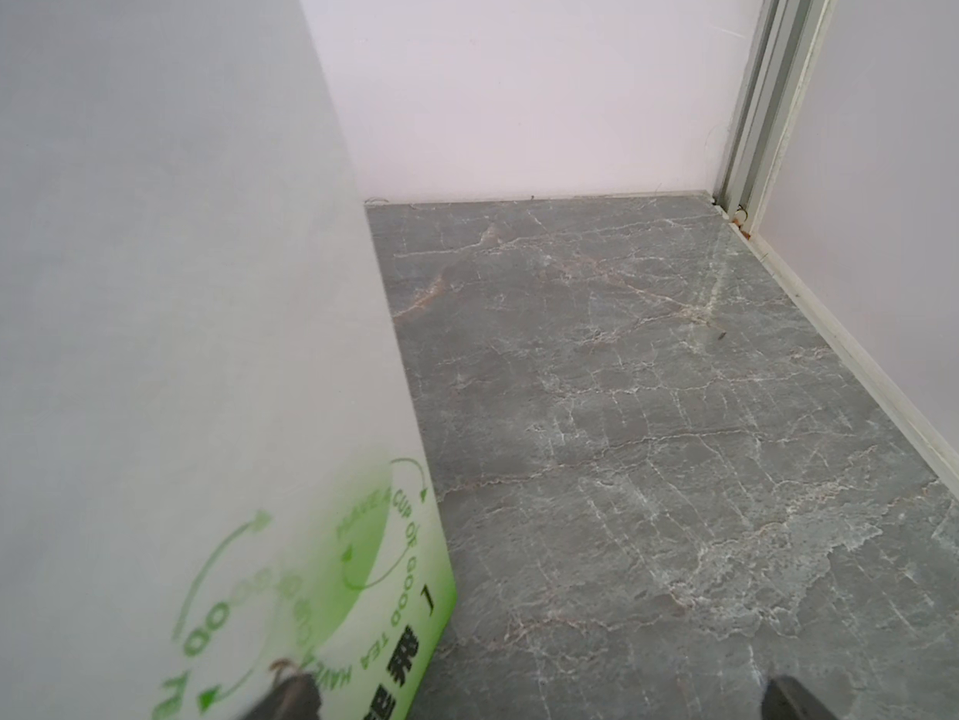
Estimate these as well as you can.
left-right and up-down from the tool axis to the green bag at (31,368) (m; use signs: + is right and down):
[-0.052, -0.068]
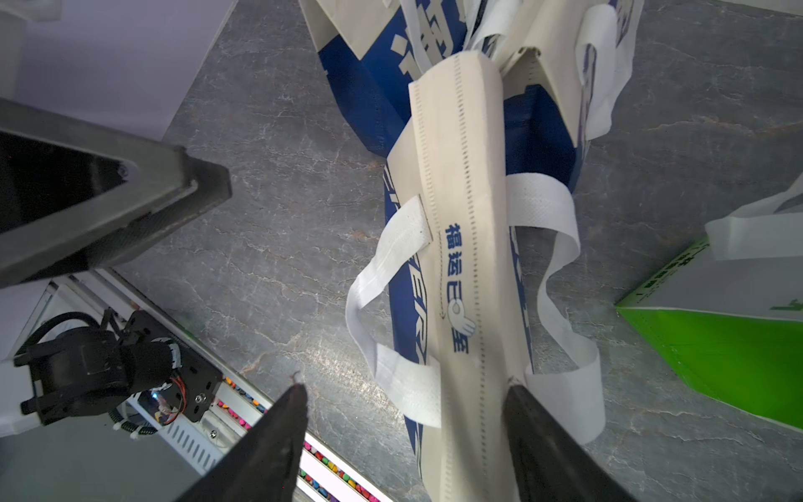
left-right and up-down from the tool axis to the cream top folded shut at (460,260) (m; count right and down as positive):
[0.022, -0.031]
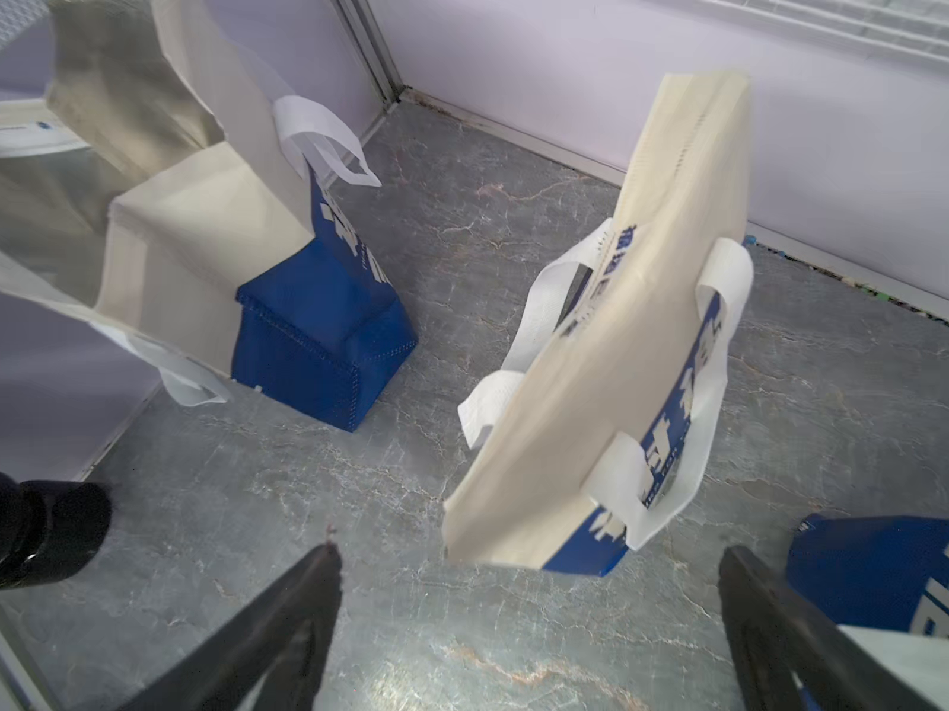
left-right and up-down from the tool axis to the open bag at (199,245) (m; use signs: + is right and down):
[-0.181, -0.036]
